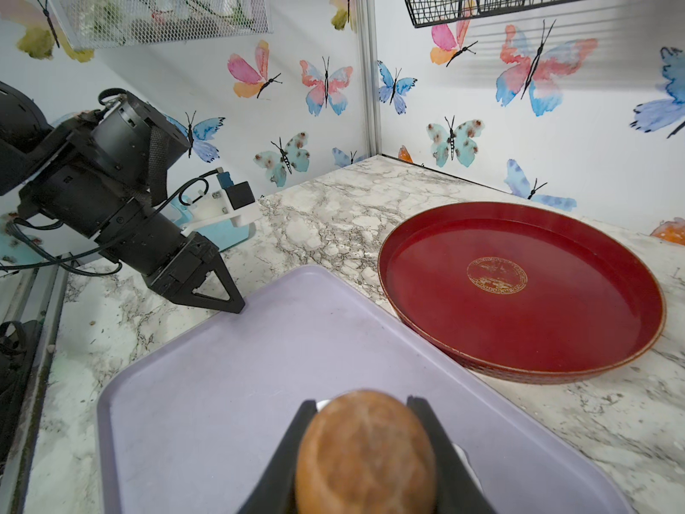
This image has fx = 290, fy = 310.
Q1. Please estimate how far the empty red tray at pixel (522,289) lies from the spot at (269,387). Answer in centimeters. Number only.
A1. 30.3

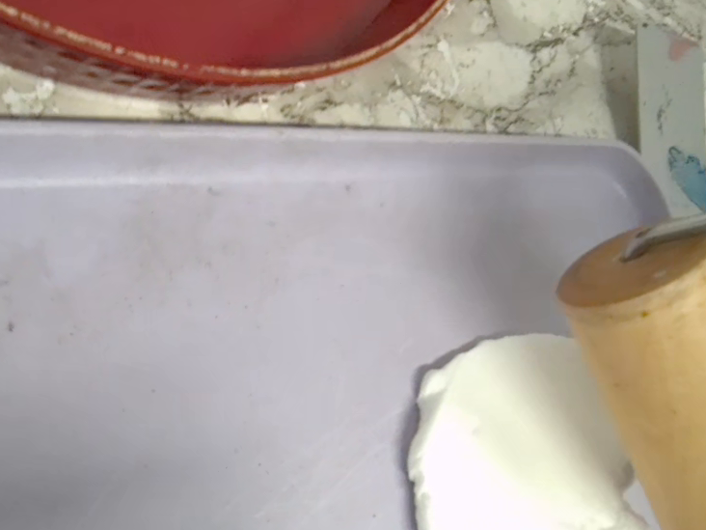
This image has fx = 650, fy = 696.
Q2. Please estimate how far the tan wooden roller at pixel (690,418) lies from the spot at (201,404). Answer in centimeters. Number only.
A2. 12.3

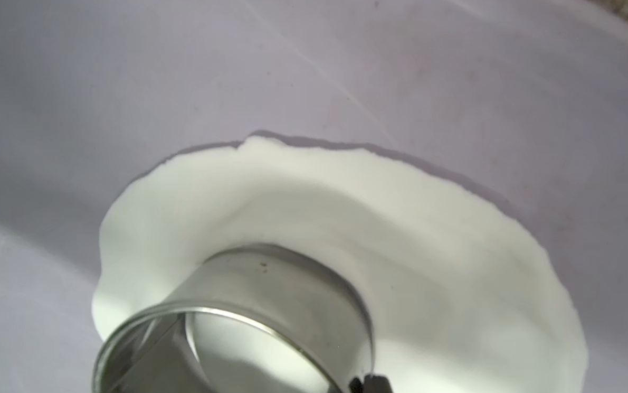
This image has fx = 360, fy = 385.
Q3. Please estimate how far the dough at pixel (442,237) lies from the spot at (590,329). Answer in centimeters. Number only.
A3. 4.8

